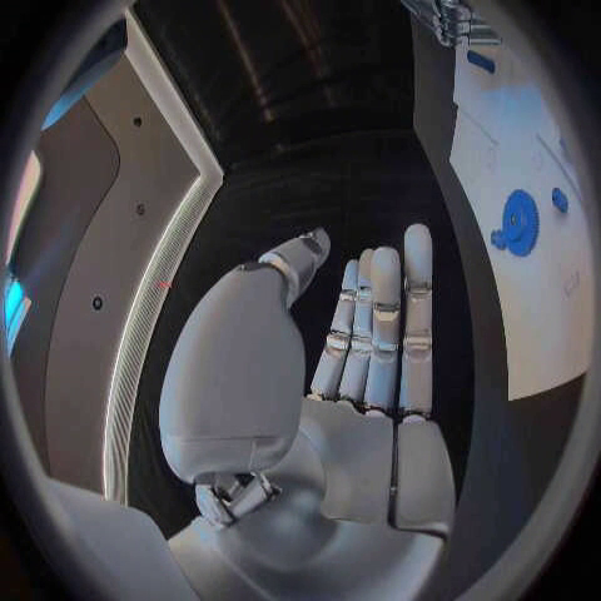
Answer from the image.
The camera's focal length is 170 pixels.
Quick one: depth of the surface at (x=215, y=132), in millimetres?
983 millimetres

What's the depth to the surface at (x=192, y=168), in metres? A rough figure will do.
1.20 metres

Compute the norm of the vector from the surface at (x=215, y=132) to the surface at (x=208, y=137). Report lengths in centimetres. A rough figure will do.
13 centimetres

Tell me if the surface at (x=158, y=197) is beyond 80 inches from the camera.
no

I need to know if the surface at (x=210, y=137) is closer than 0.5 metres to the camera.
no

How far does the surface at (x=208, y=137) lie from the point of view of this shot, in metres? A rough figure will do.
1.04 metres

